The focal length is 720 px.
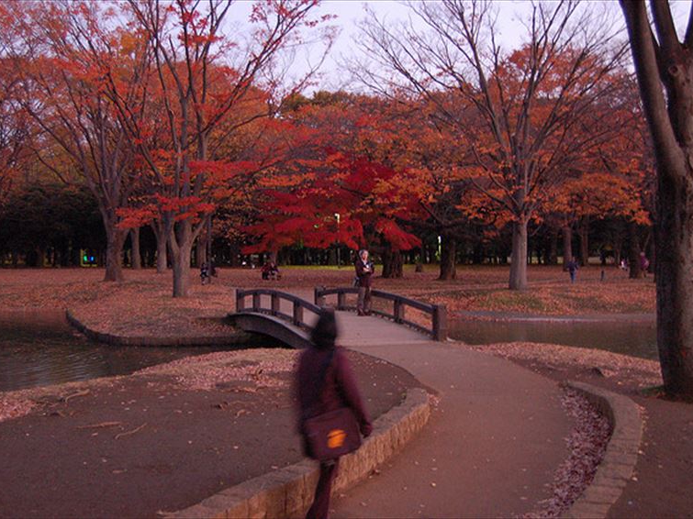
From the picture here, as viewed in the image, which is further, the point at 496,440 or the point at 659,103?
the point at 659,103

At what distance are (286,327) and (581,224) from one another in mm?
39109

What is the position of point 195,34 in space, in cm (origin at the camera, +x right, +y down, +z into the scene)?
(-444, -664, 2131)

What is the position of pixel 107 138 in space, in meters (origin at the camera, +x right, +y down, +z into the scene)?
(-10.30, -5.25, 31.18)

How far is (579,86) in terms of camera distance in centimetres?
2481

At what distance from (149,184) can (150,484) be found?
27967 mm

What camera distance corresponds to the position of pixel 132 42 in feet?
78.9

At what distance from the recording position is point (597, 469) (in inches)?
242

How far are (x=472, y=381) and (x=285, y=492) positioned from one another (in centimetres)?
583

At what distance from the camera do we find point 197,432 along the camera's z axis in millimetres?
7197

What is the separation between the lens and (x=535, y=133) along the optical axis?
2929cm

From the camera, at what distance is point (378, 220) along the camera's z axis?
107ft

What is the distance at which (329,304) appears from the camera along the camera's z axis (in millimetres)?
21528

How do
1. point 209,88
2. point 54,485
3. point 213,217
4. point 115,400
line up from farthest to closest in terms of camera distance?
point 213,217
point 209,88
point 115,400
point 54,485

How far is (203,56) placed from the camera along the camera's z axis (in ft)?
73.5

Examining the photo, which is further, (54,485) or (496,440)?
(496,440)

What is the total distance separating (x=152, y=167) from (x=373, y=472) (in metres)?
18.4

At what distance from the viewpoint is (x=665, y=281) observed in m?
9.62

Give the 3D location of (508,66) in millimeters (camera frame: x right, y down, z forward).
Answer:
(5726, -6810, 25556)

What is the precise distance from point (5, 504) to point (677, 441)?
249 inches

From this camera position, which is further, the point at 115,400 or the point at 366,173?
the point at 366,173

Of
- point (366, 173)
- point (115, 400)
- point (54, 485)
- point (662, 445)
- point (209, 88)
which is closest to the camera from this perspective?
point (54, 485)

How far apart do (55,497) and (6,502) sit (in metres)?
0.32
